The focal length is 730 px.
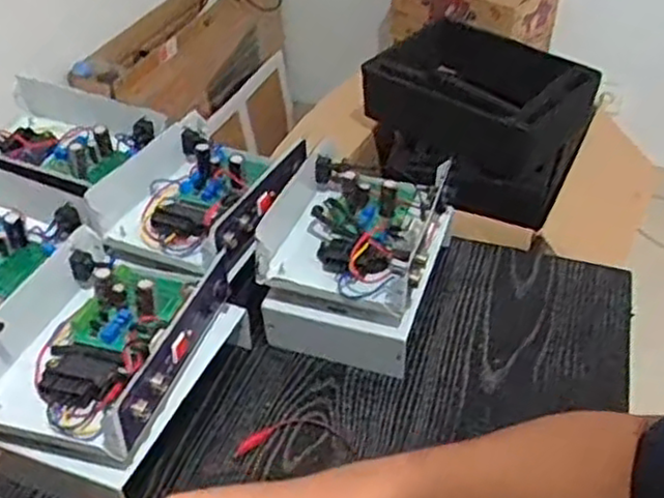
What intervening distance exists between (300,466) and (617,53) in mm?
901

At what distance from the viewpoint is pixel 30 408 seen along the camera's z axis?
0.589m

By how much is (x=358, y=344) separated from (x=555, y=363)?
0.666ft

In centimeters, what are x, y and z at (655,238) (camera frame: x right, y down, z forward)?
(87.2, -2.8, 194.3)

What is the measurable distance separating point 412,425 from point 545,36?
146.5 cm

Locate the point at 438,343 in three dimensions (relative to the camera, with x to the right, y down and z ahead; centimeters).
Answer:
(11.1, 9.8, 75.7)

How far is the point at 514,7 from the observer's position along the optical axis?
1.727 meters

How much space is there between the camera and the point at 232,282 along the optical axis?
0.697 meters

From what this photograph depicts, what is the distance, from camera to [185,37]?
6.006 feet

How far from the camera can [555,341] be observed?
74.3cm

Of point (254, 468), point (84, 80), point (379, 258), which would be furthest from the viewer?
point (84, 80)

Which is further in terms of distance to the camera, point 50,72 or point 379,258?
point 50,72

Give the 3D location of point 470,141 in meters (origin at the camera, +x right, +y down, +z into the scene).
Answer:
(0.181, -0.141, 0.949)

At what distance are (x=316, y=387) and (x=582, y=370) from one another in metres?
0.266

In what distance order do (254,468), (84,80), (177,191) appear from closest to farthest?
1. (254,468)
2. (177,191)
3. (84,80)

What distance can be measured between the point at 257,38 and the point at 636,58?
1224 millimetres

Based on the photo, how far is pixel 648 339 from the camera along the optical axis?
1.963 metres

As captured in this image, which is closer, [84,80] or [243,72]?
[84,80]

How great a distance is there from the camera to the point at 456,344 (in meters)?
0.759

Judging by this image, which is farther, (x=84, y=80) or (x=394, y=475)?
(x=84, y=80)

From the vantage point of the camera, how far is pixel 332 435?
65.7 centimetres

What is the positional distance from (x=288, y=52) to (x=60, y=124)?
5.111 ft

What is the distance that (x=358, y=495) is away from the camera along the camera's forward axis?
0.381 m
